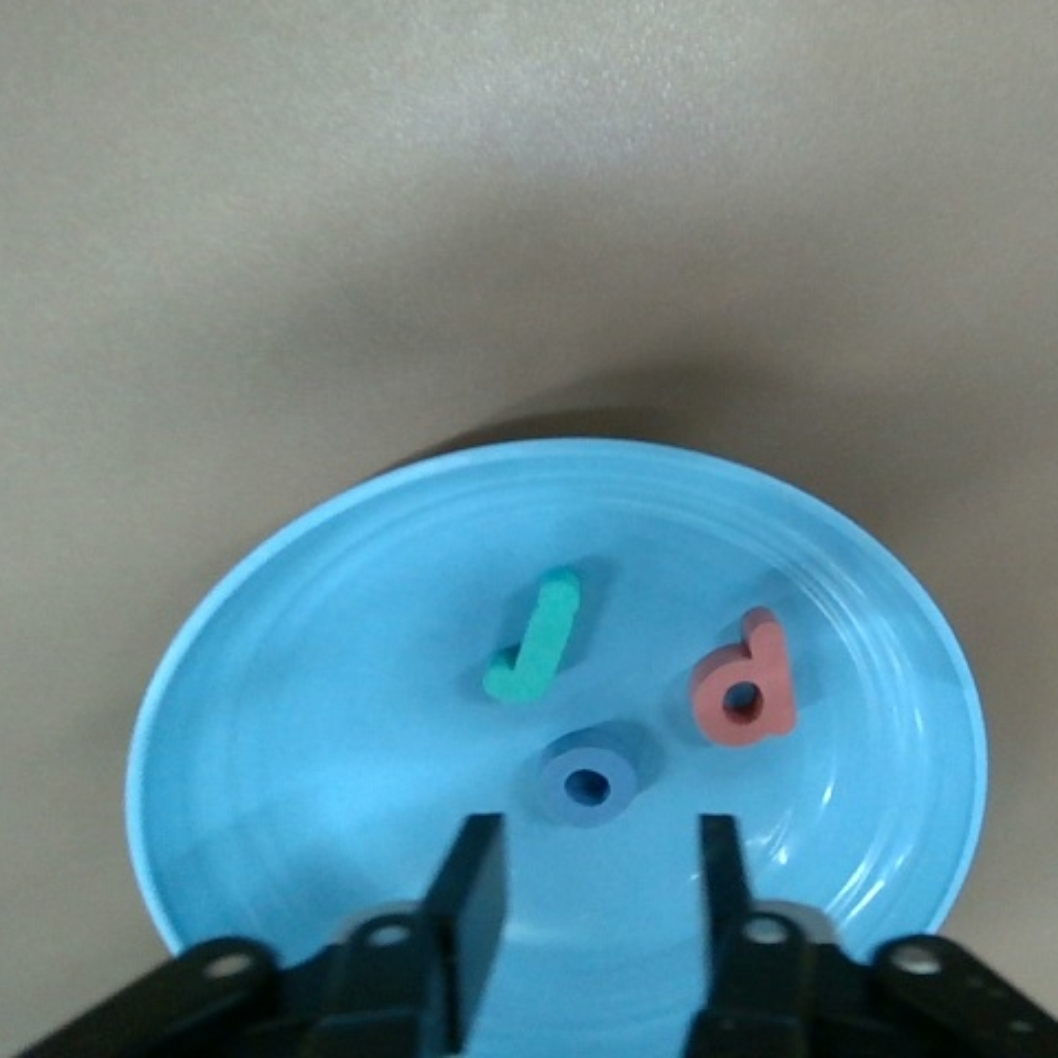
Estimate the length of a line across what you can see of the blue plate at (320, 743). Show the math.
True span ≈ 18.7 cm
Edge pixels: (133, 748), (984, 748)
Apparent span = 984 - 133 = 851 px
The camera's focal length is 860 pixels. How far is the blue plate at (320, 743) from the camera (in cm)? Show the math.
Distance = focal length · true span / apparent span = 860 · 18.7 / 851 = 18.9 cm
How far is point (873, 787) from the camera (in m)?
0.218
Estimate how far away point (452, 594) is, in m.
0.191
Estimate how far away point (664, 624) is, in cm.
20.2
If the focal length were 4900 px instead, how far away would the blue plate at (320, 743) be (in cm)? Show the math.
Distance = focal length · true span / apparent span = 4900 · 18.7 / 851 = 107.7 cm
